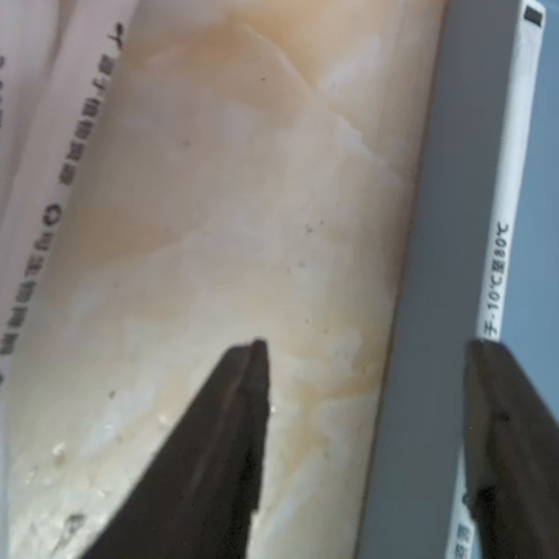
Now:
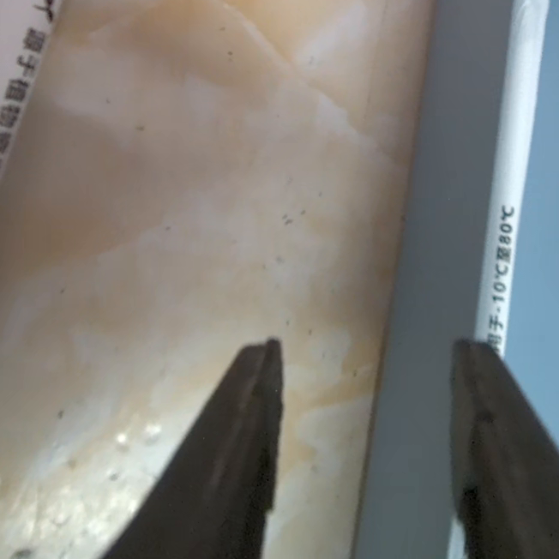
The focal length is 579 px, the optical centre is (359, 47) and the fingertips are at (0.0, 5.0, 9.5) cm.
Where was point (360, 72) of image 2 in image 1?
[374, 98]
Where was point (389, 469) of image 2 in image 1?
[395, 456]
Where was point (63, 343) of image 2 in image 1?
[116, 331]
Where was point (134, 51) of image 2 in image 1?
[183, 75]
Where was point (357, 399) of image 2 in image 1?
[365, 394]
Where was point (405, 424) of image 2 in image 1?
[410, 415]
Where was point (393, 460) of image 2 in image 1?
[399, 448]
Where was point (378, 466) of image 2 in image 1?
[383, 457]
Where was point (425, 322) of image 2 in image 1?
[429, 326]
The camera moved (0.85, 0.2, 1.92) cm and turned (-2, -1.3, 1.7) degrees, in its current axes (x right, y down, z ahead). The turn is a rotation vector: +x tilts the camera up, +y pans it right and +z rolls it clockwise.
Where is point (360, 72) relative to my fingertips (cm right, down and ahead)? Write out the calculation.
Match in image 1: (374, 98)
Lens distortion: small
With the camera's turn undone = (374, 98) rotated by (2, 1.3, -1.7) degrees = (388, 77)
Shift in x = 388 - 360 = 28 px
Pixels from centre = 388 - 359 = 29 px
Depth = (focal length * move right - pixels from centre * move ahead) / shift = (579 * 0.85 - 29 * 1.92) / 28 = (492.15 - 55.68) / 28 = 436.47 / 28 = 15.6 cm
Right of the camera = (x - centre x) * depth / focal length = (360 - 359) * 15.6 / 579 = 0.0 cm
Down from the camera = (y - centre y) * depth / focal length = (72 - 47) * 15.6 / 579 = 0.7 cm
Offset = (right, down, depth) - fingertips = (0.0, 0.7, 15.6) - (0.0, 5.0, 9.5) = (0.0, -4.3, 6.1) cm
If I closed now, would that point be between the fingertips? no
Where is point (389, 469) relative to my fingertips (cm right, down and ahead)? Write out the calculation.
Match in image 1: (395, 456)
Lens distortion: small
With the camera's turn undone = (395, 456) rotated by (2, 1.3, -1.7) degrees = (419, 426)
Shift in y = 426 - 469 = -43 px
Pixels from centre = 426 - 47 = 379 px
Depth = (focal length * move down - pixels from centre * move ahead) / shift = (579 * 0.2 - 379 * 1.92) / (-43) = (115.8 - 727.68) / (-43) = -611.88 / (-43) = 14.2 cm
Right of the camera: about 0.7 cm
Down from the camera: about 9.7 cm
Offset = (right, down, depth) - fingertips = (0.7, 9.7, 14.2) - (0.0, 5.0, 9.5) = (0.7, 4.7, 4.7) cm
If I closed now, would that point be between the fingertips? no
